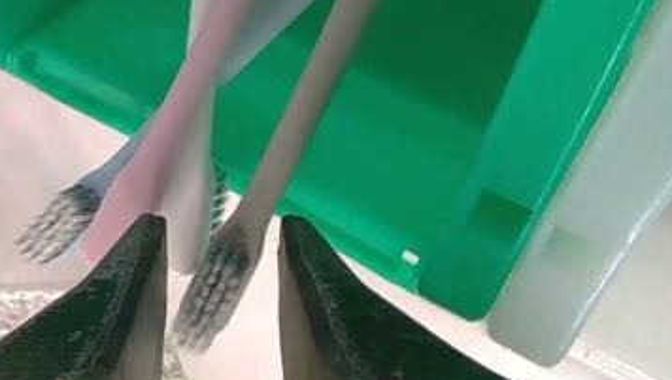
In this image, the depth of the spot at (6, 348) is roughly 8.4 cm.
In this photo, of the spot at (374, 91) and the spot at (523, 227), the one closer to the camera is the spot at (523, 227).
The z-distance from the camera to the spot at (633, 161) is 9.7 cm.
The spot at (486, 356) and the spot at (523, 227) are 11.5 cm apart.
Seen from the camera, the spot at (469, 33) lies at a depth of 17.9 cm.
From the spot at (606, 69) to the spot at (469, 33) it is 8.8 cm.
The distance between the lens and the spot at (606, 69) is 9.3 cm.
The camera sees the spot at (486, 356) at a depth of 21.5 cm.
